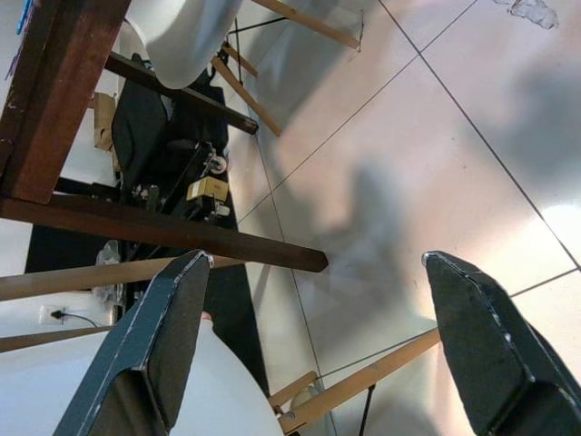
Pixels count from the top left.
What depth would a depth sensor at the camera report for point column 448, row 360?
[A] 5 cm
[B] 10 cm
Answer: [B] 10 cm
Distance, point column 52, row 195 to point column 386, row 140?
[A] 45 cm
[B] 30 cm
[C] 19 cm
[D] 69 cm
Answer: [D] 69 cm
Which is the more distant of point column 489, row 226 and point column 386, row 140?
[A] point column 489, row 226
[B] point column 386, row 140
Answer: [B] point column 386, row 140
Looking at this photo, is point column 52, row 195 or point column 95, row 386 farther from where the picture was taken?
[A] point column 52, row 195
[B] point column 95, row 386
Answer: [A] point column 52, row 195
